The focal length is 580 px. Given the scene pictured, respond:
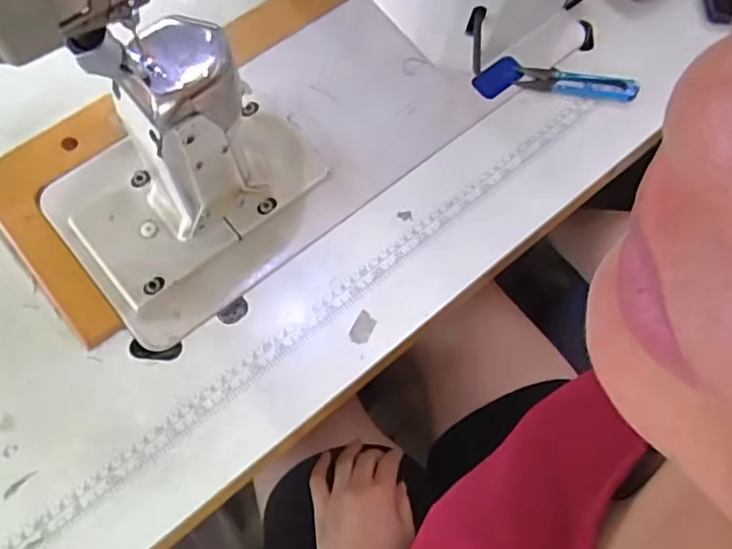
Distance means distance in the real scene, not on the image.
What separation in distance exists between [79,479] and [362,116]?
377 millimetres

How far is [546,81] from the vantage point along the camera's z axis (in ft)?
1.901

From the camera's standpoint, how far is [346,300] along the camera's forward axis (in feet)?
1.591

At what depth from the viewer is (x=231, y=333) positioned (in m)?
0.480

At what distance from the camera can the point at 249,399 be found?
17.87 inches

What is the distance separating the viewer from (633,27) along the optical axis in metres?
0.609

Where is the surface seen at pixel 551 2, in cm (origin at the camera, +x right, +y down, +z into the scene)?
(18.7, -27.3, 58.7)

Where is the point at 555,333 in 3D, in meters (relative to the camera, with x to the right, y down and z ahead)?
(0.338, 0.106, 1.041)

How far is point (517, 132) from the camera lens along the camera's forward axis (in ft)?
1.822

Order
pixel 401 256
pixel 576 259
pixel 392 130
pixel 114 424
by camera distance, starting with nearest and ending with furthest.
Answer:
pixel 114 424 → pixel 401 256 → pixel 392 130 → pixel 576 259

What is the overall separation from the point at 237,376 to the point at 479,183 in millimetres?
272

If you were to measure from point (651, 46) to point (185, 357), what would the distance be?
54.0 cm

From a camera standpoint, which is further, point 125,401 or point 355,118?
point 355,118

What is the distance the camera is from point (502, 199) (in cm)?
52.7

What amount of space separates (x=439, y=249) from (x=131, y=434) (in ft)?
0.945

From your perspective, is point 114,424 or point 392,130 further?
point 392,130

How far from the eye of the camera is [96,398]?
17.97 inches

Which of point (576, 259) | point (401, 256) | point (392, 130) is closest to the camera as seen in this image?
point (401, 256)

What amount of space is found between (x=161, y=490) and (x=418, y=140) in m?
0.378

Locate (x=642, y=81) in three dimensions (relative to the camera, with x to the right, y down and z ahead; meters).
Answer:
(0.268, -0.186, 0.564)

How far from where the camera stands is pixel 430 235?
1.671 ft

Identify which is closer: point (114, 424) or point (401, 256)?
point (114, 424)

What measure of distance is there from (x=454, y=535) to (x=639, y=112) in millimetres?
437
